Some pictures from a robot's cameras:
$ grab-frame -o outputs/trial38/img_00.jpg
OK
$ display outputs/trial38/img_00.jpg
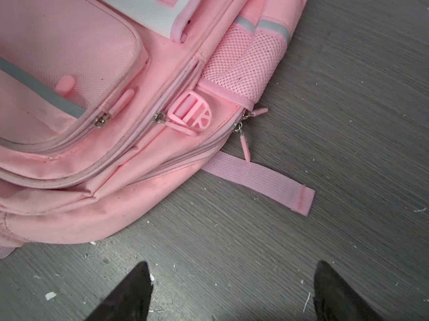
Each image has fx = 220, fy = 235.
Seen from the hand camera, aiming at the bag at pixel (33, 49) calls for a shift up.
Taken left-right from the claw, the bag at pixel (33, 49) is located eighteen centimetres left.
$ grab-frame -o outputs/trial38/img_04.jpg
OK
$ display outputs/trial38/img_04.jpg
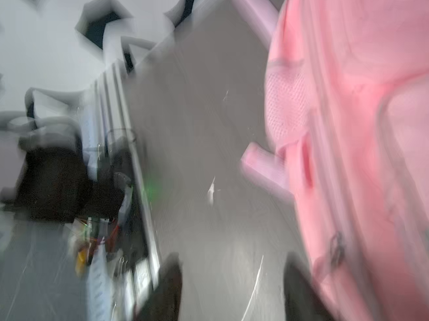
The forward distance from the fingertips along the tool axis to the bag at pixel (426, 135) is four centimetres.
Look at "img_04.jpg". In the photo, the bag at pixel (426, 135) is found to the right of the gripper.
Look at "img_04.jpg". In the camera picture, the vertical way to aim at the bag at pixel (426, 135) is up.
